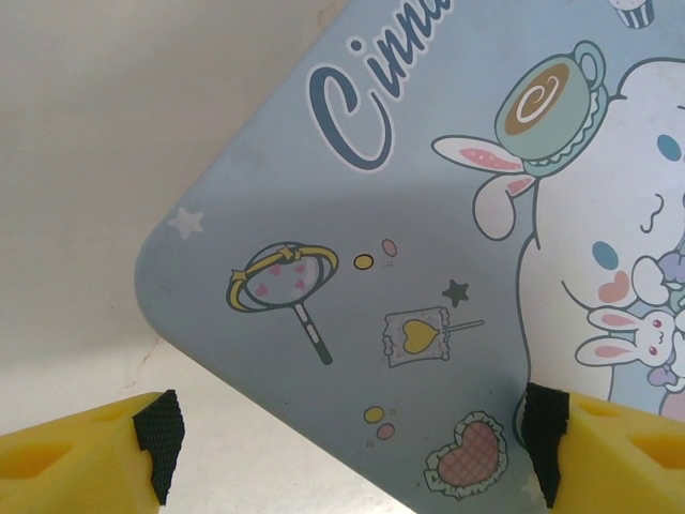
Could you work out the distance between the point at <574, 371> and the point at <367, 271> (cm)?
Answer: It comes to 6.2 cm.
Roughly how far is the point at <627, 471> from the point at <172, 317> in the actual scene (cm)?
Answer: Approximately 8.5 cm.
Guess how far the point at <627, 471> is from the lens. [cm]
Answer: About 6.1 cm from the camera.
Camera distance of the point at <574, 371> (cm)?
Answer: Looks like 10.9 cm.
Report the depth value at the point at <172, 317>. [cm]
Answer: That's 9.0 cm.
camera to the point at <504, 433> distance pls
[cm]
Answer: It's roughly 10.4 cm from the lens.
